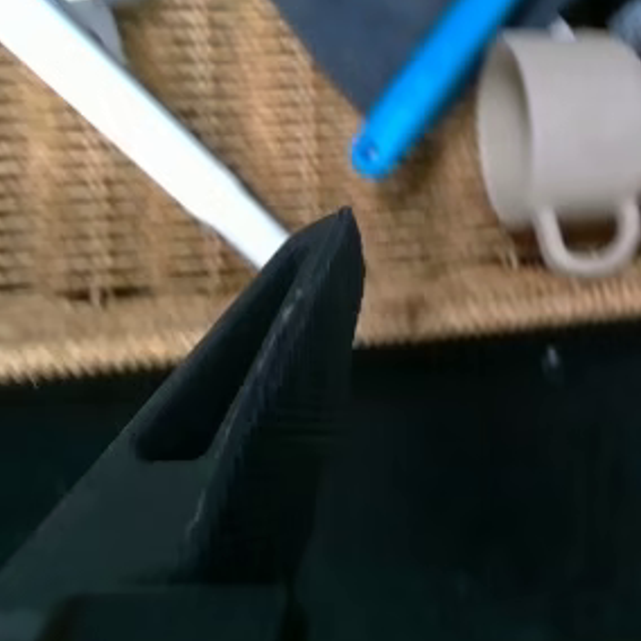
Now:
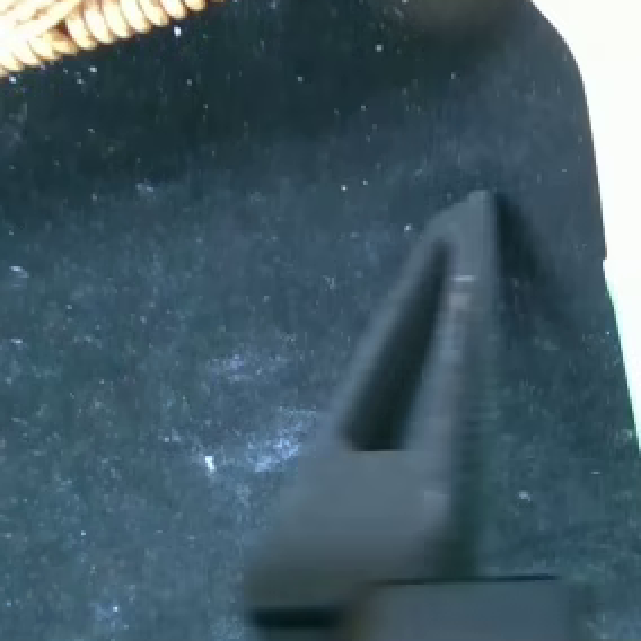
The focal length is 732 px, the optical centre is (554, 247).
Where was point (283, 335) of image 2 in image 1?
out of view
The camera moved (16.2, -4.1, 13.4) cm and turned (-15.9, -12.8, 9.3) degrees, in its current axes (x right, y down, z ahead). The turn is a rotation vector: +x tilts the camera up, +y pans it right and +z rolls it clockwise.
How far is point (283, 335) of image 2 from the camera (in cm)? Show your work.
Same point in image 1: out of view, so can't triangulate
Depth by eye ≈ 12.6 cm
